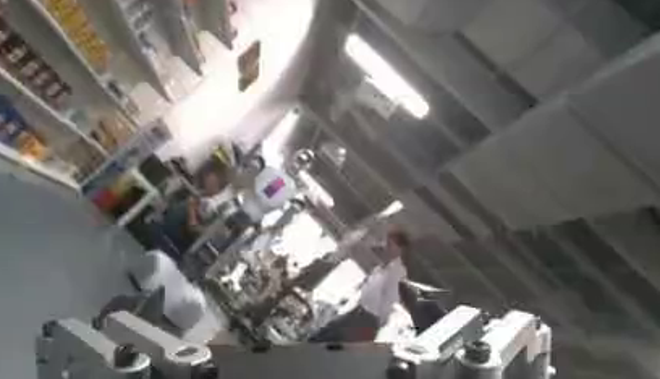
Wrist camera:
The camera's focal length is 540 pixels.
In camera coordinates, the spot at (544, 39) has a depth of 4.10 m.
The spot at (452, 115) appears at a camera distance of 5.98 m.
Comparing how far the spot at (279, 191) and the spot at (33, 80) are from the camera, the farther is the spot at (279, 191).
Of the spot at (528, 57) and the spot at (13, 130), the one in front from the camera's view is the spot at (13, 130).
The depth of the spot at (359, 185) is 8.32 m.
As the crow flies, the spot at (544, 39) to the spot at (359, 185) is 4.49 m.
